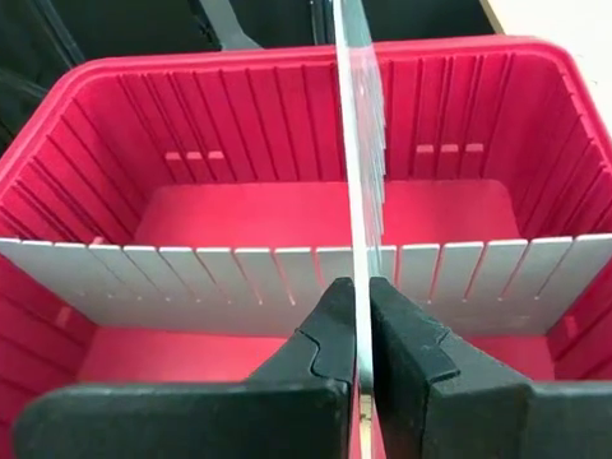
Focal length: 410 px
Q1. Say the depth of the slotted wall at (304, 287).
A: 21cm
B: 37cm
C: 108cm
D: 63cm
A1. B

Q2. How far is pixel (460, 70) from me, looking through this camera?
A: 45cm
B: 21cm
A2. A

Q3. Range to pixel (298, 269)?
A: 74cm
B: 34cm
C: 16cm
A3. B

Q4. How far does the camera sit from pixel (125, 305)?
A: 24cm
B: 45cm
A4. B

Q5. Along the viewing direction, how far away is pixel (553, 213)?
A: 41cm
B: 89cm
C: 192cm
D: 415cm
A5. A

Q6. Is pixel (208, 33) farther from the camera than pixel (527, 116), or is it the other way around?
A: pixel (208, 33)
B: pixel (527, 116)
A6. A

Q7. From the camera, how far is pixel (541, 83)?
A: 43cm
B: 66cm
A7. A

